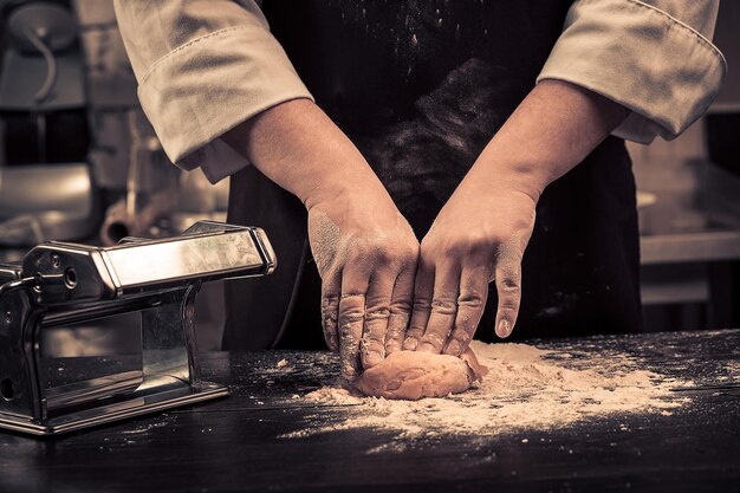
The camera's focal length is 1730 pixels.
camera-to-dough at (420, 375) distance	4.9 ft
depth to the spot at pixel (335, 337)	5.1 ft
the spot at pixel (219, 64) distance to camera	5.6 ft
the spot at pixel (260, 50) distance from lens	5.6 ft
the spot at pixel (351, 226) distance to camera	5.1 ft
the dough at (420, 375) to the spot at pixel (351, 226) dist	0.5 ft
